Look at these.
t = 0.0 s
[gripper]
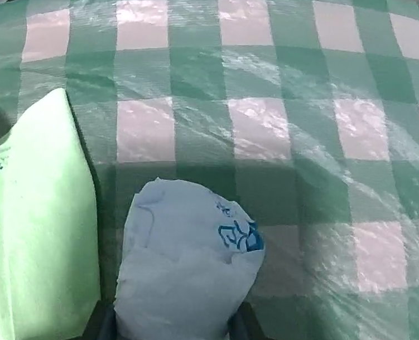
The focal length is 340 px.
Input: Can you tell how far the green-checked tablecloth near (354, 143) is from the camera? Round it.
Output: 0.18m
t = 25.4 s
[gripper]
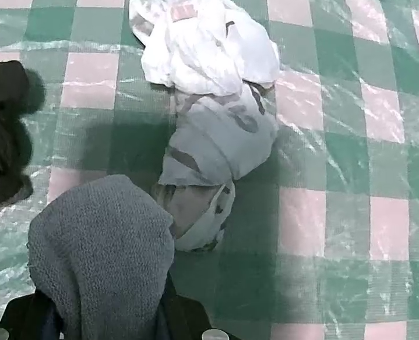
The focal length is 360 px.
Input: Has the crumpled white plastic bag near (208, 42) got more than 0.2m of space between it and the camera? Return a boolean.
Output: False
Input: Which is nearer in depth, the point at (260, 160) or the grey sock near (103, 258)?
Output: The grey sock near (103, 258)
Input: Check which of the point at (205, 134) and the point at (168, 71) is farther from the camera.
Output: The point at (168, 71)
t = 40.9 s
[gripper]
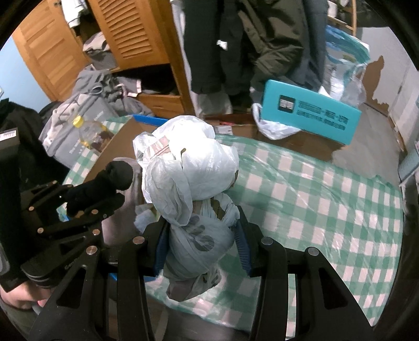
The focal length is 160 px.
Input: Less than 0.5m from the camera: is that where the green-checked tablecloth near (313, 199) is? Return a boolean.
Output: True
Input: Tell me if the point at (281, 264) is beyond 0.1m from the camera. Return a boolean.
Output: False
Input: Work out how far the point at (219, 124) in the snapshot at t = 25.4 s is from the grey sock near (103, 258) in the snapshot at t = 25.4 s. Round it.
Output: 0.07m
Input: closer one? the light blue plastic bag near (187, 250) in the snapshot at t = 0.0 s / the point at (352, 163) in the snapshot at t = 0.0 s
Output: The light blue plastic bag near (187, 250) in the snapshot at t = 0.0 s
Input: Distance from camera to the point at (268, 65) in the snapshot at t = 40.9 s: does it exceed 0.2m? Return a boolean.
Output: True
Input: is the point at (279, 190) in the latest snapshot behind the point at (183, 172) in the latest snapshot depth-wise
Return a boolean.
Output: True
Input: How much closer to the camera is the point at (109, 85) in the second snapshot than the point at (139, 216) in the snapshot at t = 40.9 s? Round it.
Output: 0.10m
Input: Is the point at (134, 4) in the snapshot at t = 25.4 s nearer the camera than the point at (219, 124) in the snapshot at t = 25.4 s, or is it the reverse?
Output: The point at (219, 124) in the snapshot at t = 25.4 s
